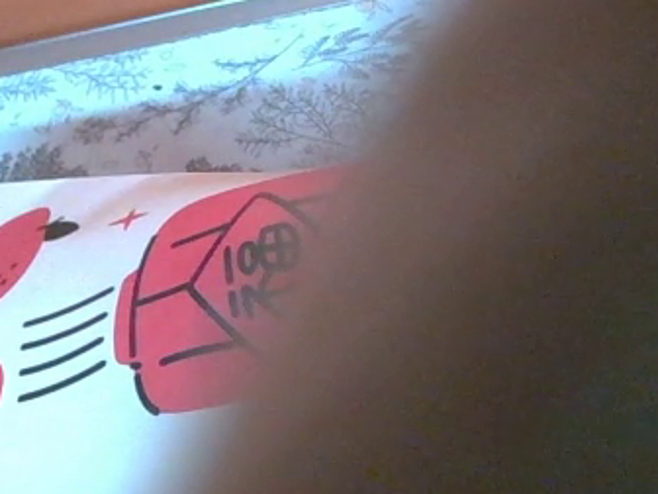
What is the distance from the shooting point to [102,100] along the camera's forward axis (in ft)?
1.317

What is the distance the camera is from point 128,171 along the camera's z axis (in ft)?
1.231

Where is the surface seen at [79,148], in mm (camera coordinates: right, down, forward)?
(-125, -50, 390)

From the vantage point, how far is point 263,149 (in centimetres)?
36.3

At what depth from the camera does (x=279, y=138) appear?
0.364m

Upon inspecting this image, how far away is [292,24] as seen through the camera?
1.301 feet

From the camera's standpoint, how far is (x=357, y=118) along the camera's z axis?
0.359m

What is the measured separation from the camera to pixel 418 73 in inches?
14.28

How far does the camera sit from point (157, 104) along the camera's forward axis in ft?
1.284

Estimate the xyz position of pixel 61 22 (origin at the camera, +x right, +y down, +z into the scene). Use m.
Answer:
(-0.158, -0.133, 0.450)

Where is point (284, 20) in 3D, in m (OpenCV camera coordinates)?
(-0.024, -0.120, 0.400)

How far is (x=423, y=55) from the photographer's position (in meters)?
0.368
